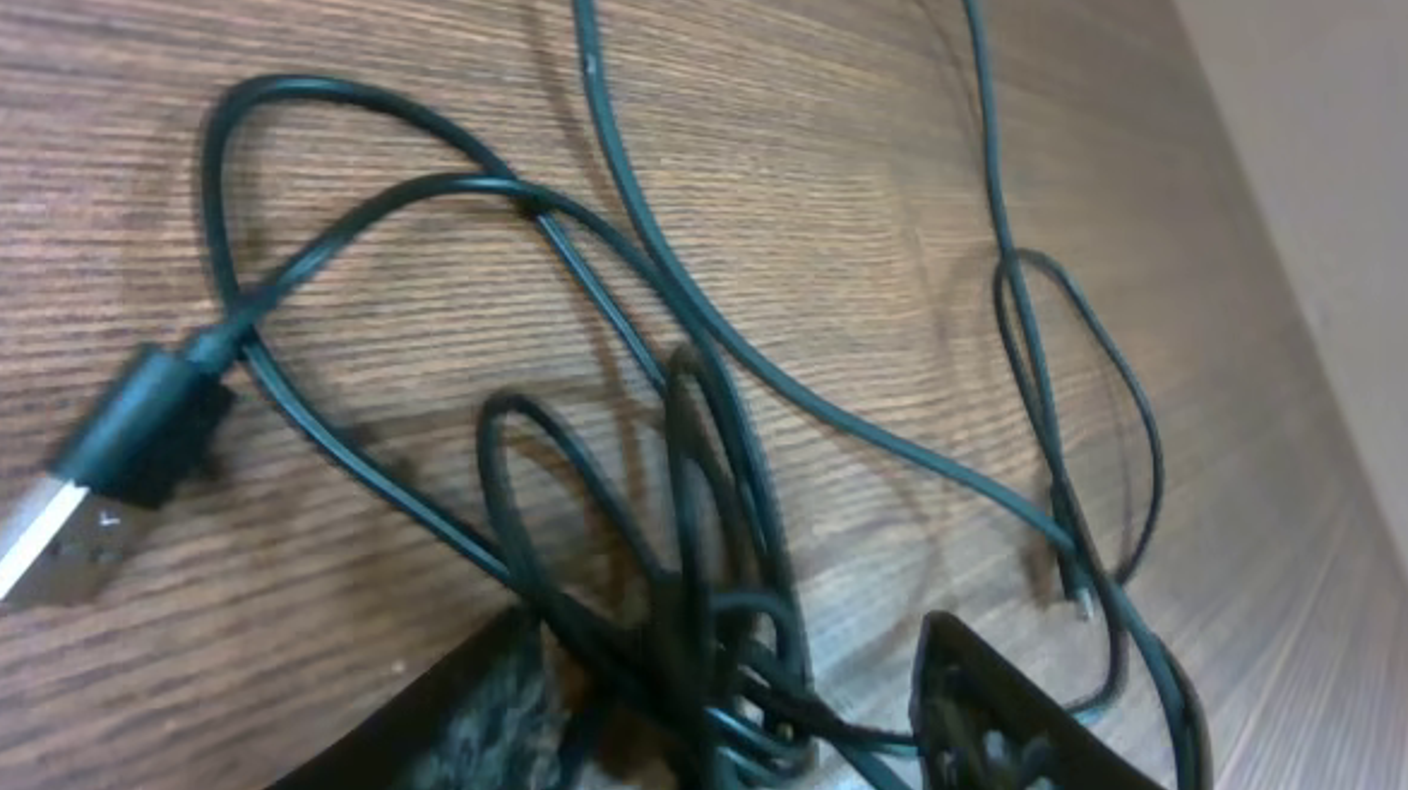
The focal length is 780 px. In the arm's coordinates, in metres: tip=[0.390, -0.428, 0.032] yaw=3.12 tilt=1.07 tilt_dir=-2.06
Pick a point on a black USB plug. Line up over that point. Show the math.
Black USB plug: at (130, 452)
Spot straight below the gripper: (583, 666)
Gap right in the image ~ -0.063 m
Gap up in the image ~ 0.019 m
Image right, in the arm's axes = (cos(yaw), sin(yaw)) = (cos(3.12), sin(3.12)) = (-1.000, 0.022)
Image up, in the arm's axes = (-sin(yaw), cos(yaw)) = (-0.022, -1.000)
Move = gap right * image right + gap up * image up = -0.063 * (-1.000, 0.022) + 0.019 * (-0.022, -1.000) = (0.063, -0.020) m
Goal = tip + move = (0.390, -0.428) + (0.063, -0.020) = (0.453, -0.448) m
Distance to move = sqrt(0.063**2 + (-0.020)**2) = 0.066 m
Lined up to begin with (within 0.02 m)? 0.066 >= 0.02, so no
